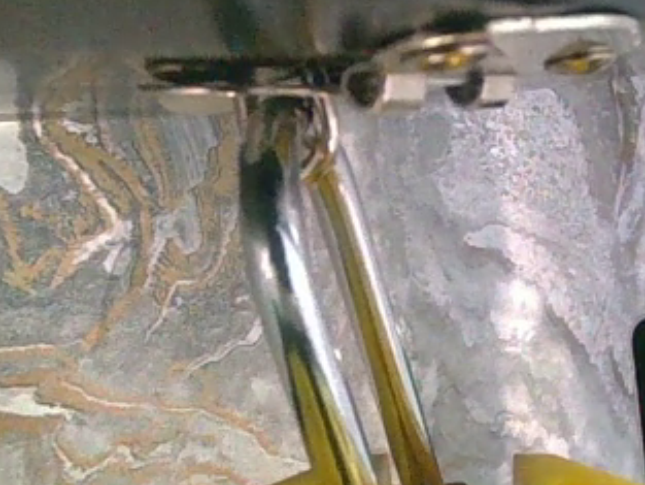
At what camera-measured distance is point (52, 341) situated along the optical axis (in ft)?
0.36

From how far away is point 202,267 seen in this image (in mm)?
128

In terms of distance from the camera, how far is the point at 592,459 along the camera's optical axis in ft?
0.73

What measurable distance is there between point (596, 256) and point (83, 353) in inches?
6.18

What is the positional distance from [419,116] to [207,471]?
80mm

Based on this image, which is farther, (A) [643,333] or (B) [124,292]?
(A) [643,333]

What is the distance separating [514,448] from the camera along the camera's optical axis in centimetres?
19.2

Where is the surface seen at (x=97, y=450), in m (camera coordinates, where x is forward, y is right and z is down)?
(0.116, -0.030, 0.028)

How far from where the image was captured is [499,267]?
0.618ft

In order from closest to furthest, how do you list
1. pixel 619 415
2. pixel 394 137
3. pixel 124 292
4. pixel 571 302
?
pixel 124 292 → pixel 394 137 → pixel 571 302 → pixel 619 415

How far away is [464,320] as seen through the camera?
0.18 meters

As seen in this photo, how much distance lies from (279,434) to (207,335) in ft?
0.07

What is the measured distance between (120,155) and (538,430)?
5.15 inches

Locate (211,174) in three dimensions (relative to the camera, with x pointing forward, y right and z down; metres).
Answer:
(0.129, -0.017, -0.011)

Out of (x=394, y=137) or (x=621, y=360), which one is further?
(x=621, y=360)

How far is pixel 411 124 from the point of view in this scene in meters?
0.16

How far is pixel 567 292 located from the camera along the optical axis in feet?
0.70

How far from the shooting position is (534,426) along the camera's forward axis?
19.9 centimetres

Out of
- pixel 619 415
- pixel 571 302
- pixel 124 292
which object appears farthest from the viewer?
pixel 619 415

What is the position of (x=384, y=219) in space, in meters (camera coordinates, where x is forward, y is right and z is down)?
(0.158, 0.012, -0.005)

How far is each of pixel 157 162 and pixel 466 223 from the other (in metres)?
0.08

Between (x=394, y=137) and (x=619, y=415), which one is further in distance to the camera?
(x=619, y=415)

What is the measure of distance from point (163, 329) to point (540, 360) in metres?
0.11
